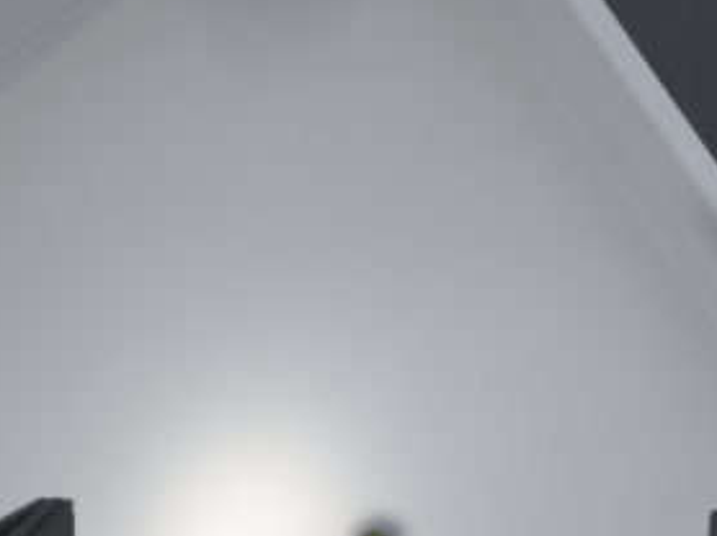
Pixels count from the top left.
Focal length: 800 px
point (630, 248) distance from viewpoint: 7.5 inches
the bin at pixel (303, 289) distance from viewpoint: 7.6 inches
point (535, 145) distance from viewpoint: 7.3 inches
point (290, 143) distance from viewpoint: 7.4 inches
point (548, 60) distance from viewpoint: 6.3 inches
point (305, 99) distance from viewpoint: 7.3 inches
